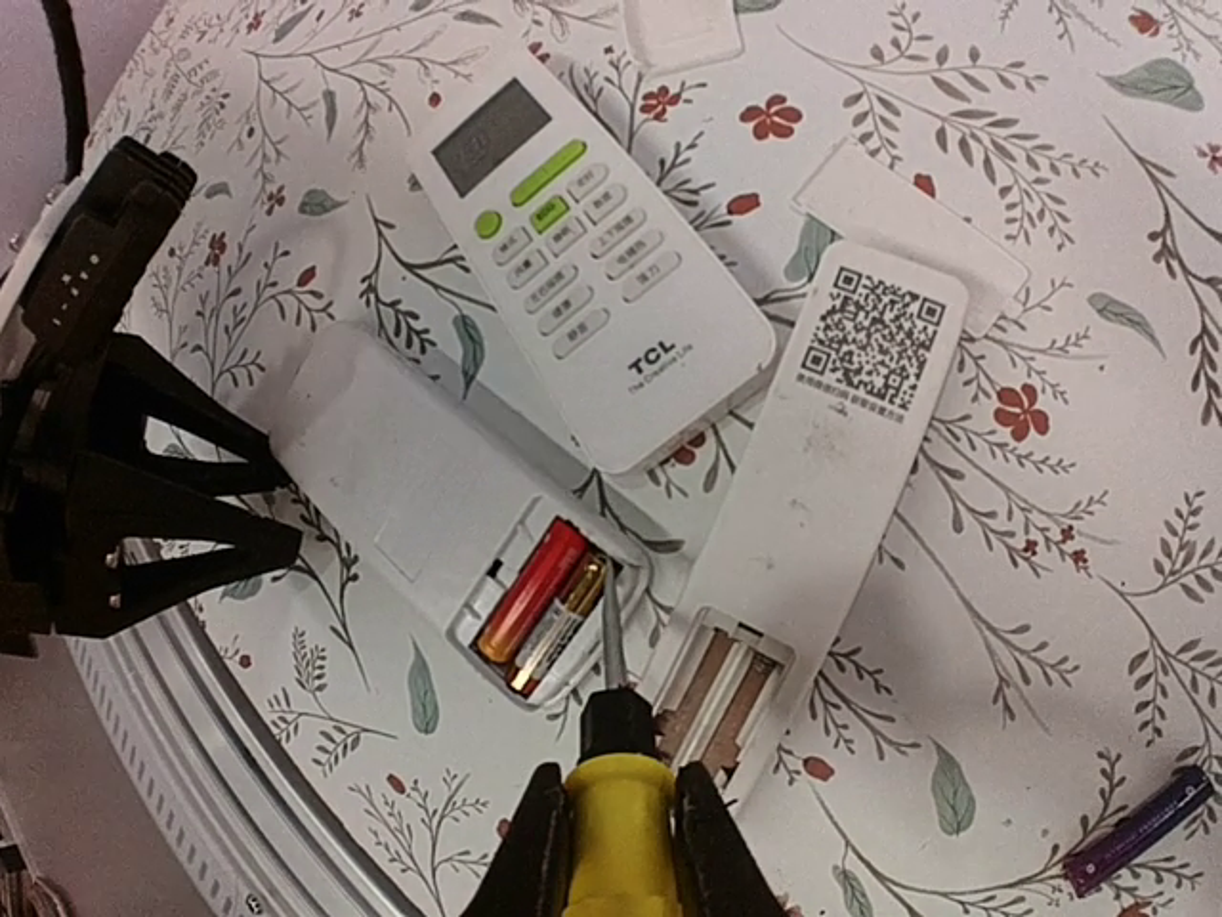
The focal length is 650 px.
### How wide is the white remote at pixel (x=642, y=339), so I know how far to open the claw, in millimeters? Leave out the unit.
54

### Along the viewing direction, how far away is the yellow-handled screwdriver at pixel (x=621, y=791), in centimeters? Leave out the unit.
8.1

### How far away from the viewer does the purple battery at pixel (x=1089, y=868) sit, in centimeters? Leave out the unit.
10.6

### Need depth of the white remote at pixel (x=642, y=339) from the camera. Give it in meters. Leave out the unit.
0.157

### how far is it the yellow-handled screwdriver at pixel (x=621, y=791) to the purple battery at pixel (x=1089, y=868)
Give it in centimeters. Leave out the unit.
12.9

